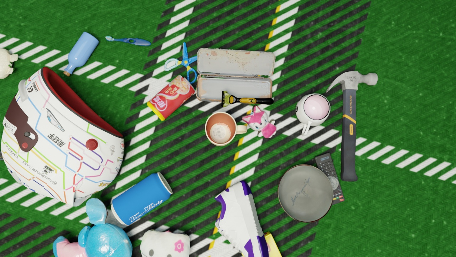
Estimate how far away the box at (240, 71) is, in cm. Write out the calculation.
Edge pixels: (196, 68), (274, 68)
True span ≈ 21.7 cm
Apparent span = 274 - 196 = 78 px
Focal length ≈ 330 px
Depth = focal length · true span / apparent span = 330 · 21.7 / 78 = 91.8 cm
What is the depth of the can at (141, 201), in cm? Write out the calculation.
Edge pixels: (114, 217), (167, 181)
True span ≈ 16.6 cm
Apparent span = √((167 - 114)² + (217 - 181)²) = 64 px
Depth = focal length · true span / apparent span = 330 · 16.6 / 64 = 85.6 cm
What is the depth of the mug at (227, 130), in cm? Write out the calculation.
Edge pixels: (204, 128), (247, 128)
True span ≈ 11.4 cm
Apparent span = 247 - 204 = 43 px
Depth = focal length · true span / apparent span = 330 · 11.4 / 43 = 87.5 cm
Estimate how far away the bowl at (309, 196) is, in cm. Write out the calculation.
Edge pixels: (305, 164), (305, 222)
True span ≈ 15.6 cm
Apparent span = 222 - 164 = 58 px
Depth = focal length · true span / apparent span = 330 · 15.6 / 58 = 88.8 cm
